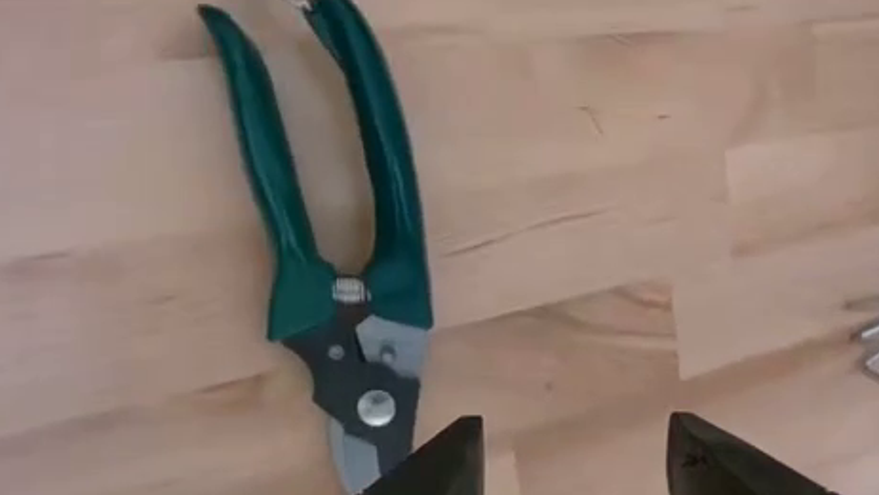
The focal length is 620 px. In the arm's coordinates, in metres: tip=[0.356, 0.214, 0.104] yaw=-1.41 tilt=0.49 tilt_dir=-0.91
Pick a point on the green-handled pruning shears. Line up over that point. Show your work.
Green-handled pruning shears: pixel (400, 256)
Where the gripper would land: (425, 354)
Offset right in the image ≈ -0.010 m
Offset up in the image ≈ 0.031 m
Image right, in the arm's axes = (cos(yaw), sin(yaw)) = (cos(-1.41), sin(-1.41)) = (0.160, -0.987)
Image up, in the arm's axes = (-sin(yaw), cos(yaw)) = (0.987, 0.160)
Move = offset right · image right + offset up · image up = -0.010 · (0.160, -0.987) + 0.031 · (0.987, 0.160) = (0.029, 0.015) m
New position = tip + move = (0.356, 0.214) + (0.029, 0.015) = (0.385, 0.229) m
Length of the move = √(0.029² + 0.015²) = 0.033 m
Lined up already (within 0.02 m)? 0.033 ≥ 0.02, so no
